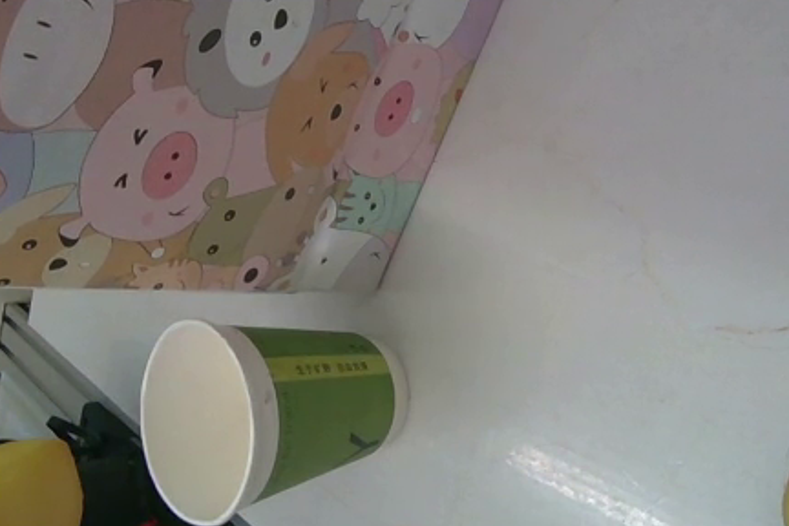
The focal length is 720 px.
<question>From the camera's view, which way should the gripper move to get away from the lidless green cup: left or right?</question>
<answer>Right</answer>
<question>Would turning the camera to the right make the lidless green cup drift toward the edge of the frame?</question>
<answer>Yes</answer>
